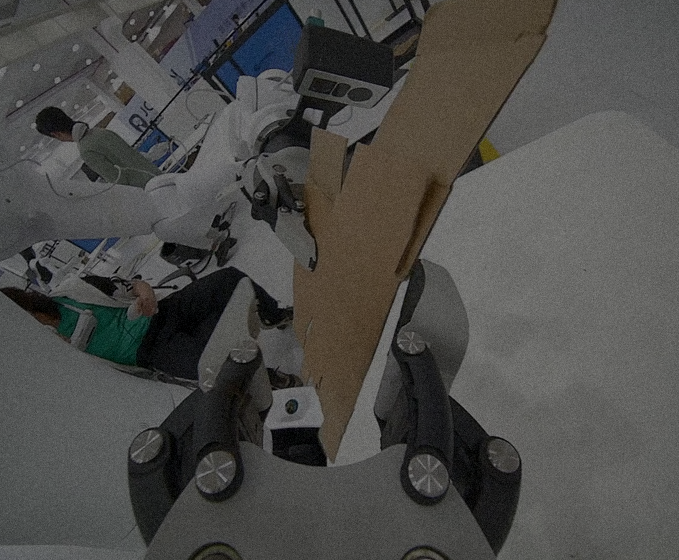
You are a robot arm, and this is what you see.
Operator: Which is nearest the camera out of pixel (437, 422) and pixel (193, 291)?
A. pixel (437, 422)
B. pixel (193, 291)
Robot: A
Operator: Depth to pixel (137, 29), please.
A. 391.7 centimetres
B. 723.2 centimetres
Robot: A
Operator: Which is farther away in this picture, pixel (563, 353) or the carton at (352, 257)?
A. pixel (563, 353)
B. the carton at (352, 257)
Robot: A
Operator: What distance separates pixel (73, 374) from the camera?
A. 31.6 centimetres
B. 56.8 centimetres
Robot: A
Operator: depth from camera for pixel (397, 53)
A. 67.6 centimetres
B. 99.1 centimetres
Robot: B
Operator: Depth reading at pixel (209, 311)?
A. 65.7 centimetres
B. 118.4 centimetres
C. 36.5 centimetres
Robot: B
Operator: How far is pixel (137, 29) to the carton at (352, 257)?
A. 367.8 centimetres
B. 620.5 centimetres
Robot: B
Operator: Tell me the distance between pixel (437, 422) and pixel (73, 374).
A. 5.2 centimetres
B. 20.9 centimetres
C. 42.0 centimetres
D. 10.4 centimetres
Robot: C
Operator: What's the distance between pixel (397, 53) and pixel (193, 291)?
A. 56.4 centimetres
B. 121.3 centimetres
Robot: B
